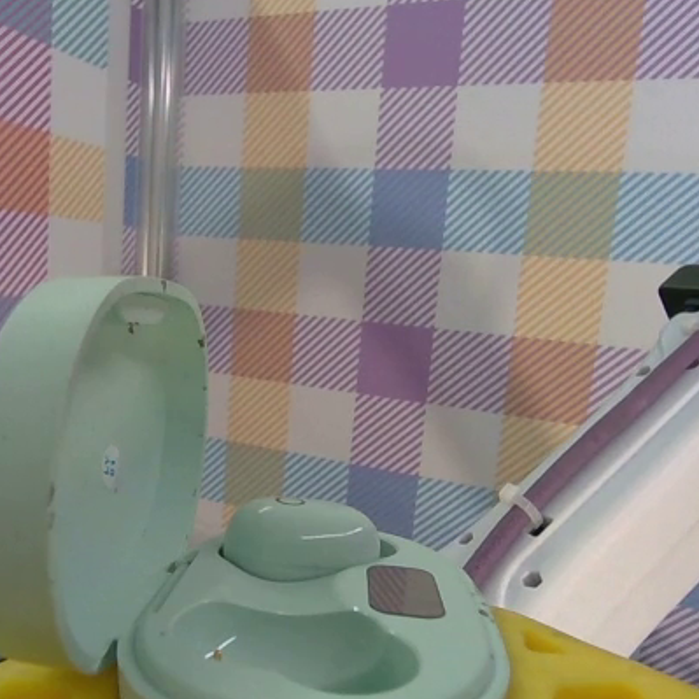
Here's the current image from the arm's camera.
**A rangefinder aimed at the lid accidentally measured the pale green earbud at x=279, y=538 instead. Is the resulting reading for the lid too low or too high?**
too high

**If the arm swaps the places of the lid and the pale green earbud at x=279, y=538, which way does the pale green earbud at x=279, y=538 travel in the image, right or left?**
left

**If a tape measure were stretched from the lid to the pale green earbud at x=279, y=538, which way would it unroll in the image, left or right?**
right

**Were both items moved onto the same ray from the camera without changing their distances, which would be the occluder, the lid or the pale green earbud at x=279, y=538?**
the lid

